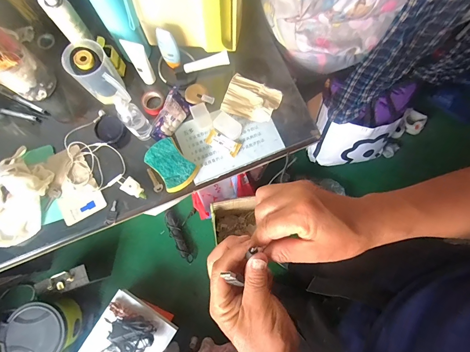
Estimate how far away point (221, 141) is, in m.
0.590
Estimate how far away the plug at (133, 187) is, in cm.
56.7
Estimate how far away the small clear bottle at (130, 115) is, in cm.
53.2
